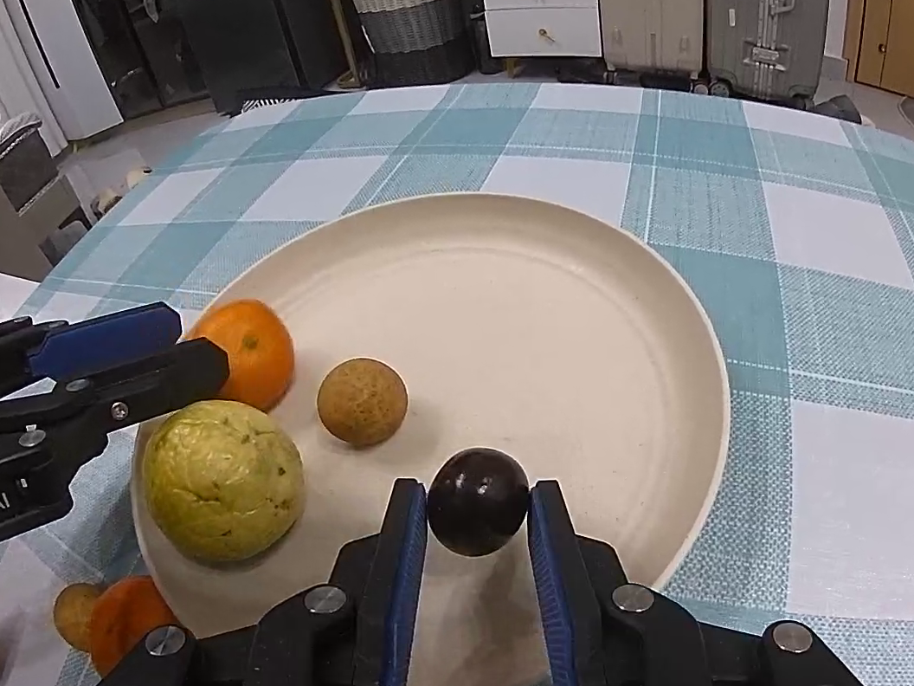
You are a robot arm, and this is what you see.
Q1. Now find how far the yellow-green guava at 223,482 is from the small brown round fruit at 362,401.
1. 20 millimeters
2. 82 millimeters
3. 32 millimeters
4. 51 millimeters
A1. 4

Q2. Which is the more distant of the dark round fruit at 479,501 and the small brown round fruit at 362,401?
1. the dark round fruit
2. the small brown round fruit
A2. 2

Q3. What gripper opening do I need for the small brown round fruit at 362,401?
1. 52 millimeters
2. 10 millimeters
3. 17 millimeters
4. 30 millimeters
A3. 4

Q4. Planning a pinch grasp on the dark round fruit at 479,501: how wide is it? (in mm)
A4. 24 millimeters.

